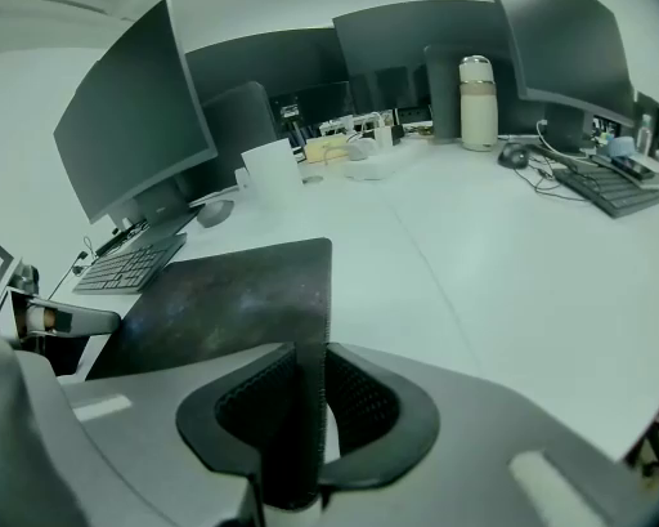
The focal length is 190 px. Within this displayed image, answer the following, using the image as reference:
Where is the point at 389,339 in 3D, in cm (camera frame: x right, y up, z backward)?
(3.7, -4.7, -11.6)

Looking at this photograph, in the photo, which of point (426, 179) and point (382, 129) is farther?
point (382, 129)

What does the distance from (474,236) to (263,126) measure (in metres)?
0.487

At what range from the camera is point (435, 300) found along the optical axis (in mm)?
128

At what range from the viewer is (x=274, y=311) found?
0.145m

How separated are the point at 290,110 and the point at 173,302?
695 millimetres

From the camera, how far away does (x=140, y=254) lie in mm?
264

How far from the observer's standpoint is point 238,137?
1.320 feet

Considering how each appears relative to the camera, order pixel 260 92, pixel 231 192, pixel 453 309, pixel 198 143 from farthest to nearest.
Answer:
pixel 231 192, pixel 260 92, pixel 198 143, pixel 453 309

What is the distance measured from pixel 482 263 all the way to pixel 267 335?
6.96 inches

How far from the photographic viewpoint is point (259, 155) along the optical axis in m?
0.260

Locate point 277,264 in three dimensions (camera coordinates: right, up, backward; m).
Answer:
(-0.052, -0.002, -0.188)

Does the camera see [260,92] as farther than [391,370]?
Yes

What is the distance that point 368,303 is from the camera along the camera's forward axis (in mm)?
139

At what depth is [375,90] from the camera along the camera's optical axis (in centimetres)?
49.9

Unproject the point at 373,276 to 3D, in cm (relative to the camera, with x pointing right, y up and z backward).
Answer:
(3.6, -1.1, -15.7)

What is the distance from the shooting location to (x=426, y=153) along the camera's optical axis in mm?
386

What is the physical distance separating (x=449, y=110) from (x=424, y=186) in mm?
317

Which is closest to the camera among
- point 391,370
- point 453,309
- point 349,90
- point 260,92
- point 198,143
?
point 391,370

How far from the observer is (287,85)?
1.651 ft

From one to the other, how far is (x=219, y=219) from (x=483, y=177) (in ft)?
1.517

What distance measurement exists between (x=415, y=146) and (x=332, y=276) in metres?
0.369
